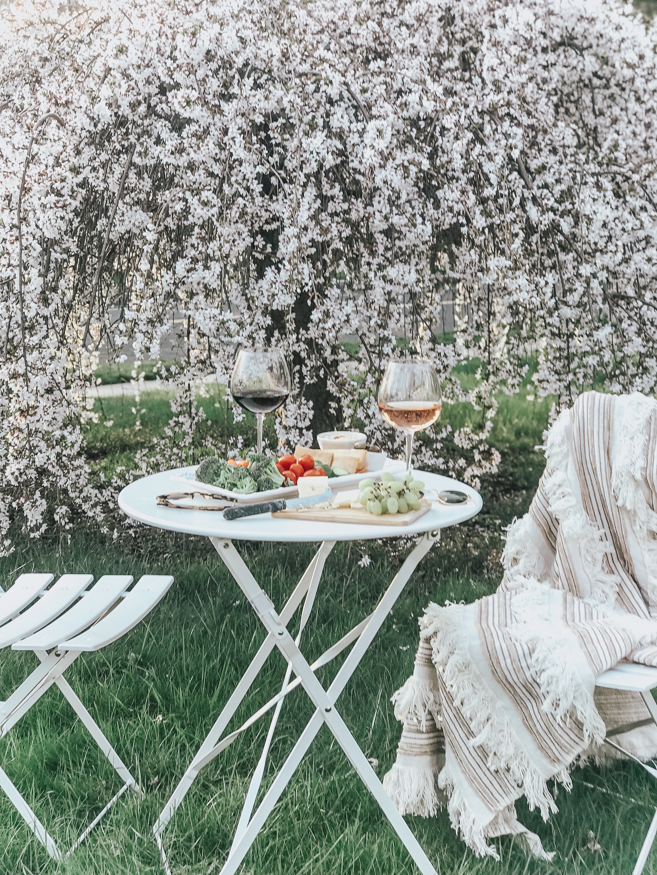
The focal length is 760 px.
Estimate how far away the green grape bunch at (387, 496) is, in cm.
164.1
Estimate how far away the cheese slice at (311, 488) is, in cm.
172.4
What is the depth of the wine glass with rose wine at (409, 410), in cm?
181.6
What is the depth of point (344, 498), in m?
1.700
